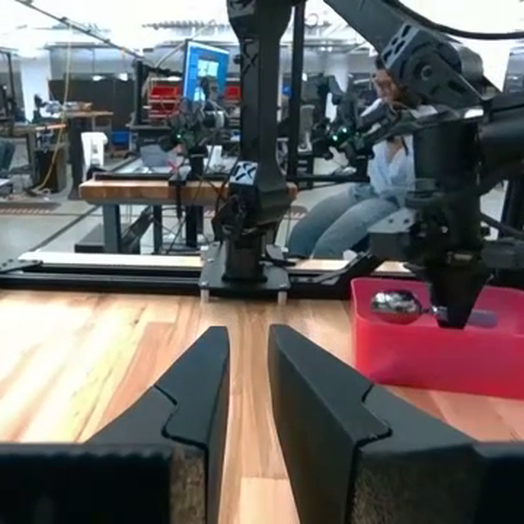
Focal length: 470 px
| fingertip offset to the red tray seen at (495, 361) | Right 25 cm, down 17 cm, forward 27 cm |
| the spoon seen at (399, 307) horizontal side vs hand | Right |
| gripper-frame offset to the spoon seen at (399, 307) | Right 19 cm, down 15 cm, forward 35 cm |
